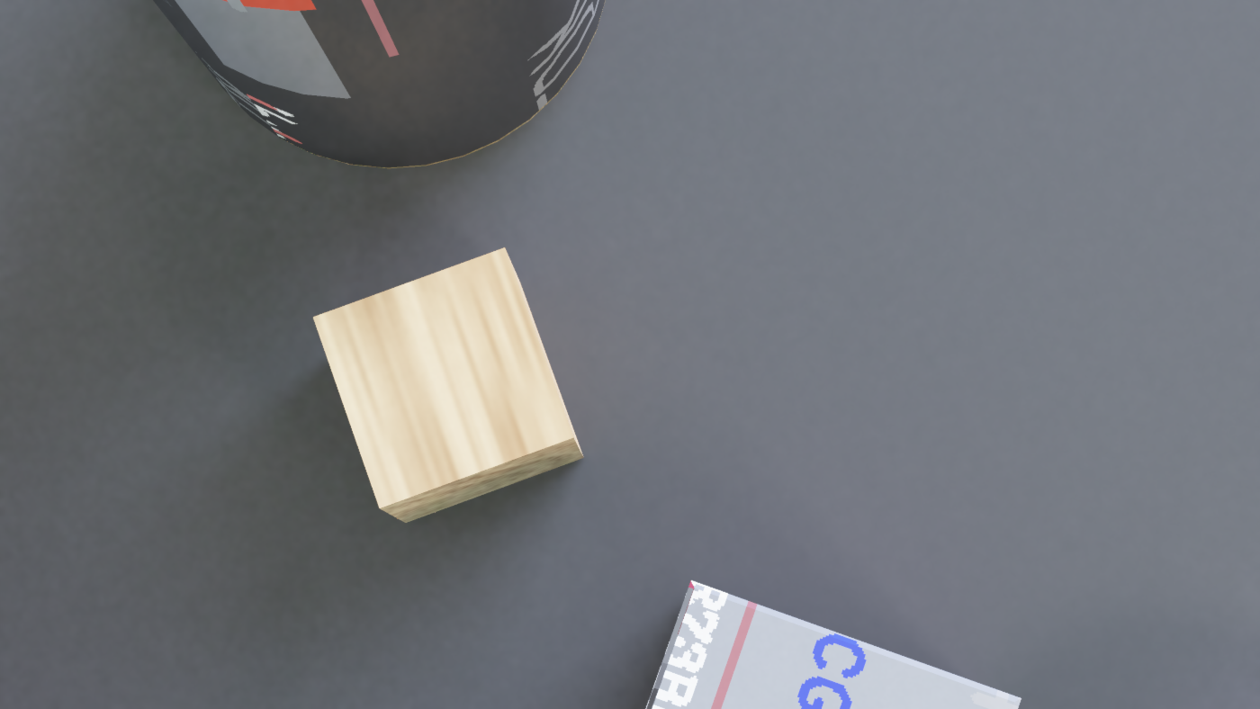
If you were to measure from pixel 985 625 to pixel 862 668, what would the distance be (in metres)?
0.045

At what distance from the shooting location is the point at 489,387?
31.5cm

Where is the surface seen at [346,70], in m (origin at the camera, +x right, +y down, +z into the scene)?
(-0.036, -0.036, 0.290)

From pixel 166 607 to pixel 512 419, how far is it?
0.216 feet

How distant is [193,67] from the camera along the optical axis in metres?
0.352

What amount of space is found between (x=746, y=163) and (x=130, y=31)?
0.098 metres

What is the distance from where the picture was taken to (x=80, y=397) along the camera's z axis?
34.5 cm

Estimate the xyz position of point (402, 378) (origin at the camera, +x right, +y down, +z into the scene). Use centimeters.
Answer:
(-3.1, 0.3, 31.6)

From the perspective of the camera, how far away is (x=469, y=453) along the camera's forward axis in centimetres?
31.4

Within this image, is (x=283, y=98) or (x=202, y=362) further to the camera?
(x=202, y=362)

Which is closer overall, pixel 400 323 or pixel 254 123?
pixel 400 323

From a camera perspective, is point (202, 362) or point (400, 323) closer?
point (400, 323)

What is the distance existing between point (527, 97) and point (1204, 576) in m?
0.122

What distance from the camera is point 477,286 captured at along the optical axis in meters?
0.317

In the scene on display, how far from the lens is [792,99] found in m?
0.349

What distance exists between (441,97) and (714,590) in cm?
7.6

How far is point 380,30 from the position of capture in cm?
27.5

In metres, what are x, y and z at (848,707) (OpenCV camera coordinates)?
(0.028, 0.046, 0.297)

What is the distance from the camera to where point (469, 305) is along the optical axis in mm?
317

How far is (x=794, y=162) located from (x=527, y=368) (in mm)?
59

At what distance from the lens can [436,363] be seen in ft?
1.036
